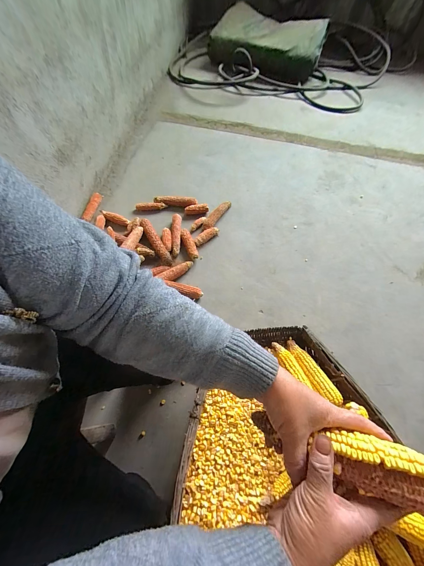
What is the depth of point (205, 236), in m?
0.87
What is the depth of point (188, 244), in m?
0.85
